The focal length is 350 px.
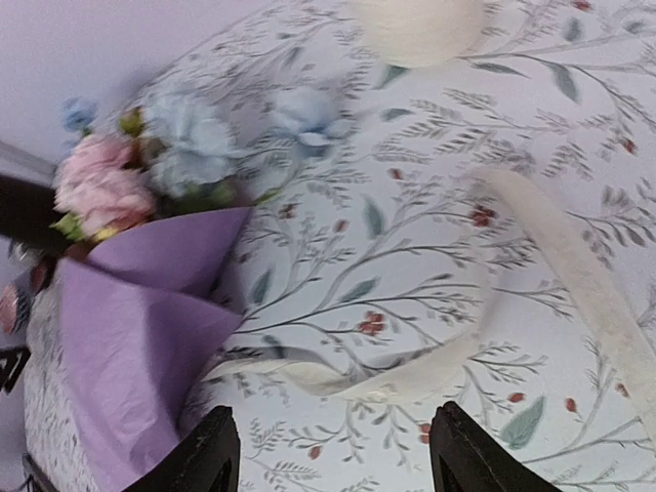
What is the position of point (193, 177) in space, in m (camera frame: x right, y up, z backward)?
(-0.100, 0.048, -0.239)

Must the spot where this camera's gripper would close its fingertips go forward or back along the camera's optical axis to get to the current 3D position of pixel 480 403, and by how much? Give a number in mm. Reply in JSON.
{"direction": "forward", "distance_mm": 68}

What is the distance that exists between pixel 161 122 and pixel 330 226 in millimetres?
147

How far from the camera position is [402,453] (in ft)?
0.568

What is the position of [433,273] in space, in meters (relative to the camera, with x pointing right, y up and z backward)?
(0.059, -0.017, -0.194)

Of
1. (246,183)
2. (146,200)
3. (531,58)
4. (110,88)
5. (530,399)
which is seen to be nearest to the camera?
(530,399)

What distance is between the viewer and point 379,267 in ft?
0.695

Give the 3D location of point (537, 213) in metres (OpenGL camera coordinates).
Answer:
(0.116, 0.017, -0.172)

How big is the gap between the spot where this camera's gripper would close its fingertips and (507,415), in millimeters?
116

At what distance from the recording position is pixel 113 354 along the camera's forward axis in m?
0.189

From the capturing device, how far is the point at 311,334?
222 mm

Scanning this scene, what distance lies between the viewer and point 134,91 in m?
0.505

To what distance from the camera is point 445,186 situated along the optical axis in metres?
0.203

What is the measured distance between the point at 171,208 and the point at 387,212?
0.168m

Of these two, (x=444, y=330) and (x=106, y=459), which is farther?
(x=106, y=459)

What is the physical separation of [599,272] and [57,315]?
688 mm

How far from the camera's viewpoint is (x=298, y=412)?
8.32 inches

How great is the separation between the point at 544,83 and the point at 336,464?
0.280 meters

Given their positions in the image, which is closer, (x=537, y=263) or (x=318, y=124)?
(x=537, y=263)

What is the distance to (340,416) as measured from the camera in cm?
19.7

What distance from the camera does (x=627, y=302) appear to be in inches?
5.30

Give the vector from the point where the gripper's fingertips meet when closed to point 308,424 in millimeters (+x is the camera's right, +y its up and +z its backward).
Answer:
(-16, -65, -113)

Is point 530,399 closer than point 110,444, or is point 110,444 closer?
point 530,399

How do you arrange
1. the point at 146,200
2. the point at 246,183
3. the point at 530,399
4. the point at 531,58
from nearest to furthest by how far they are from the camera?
the point at 530,399
the point at 531,58
the point at 146,200
the point at 246,183

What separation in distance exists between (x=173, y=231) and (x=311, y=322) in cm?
10.9

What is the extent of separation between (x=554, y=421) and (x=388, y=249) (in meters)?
0.140

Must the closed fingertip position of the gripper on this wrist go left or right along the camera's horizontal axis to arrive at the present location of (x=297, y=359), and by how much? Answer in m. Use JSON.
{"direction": "left", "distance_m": 0.023}
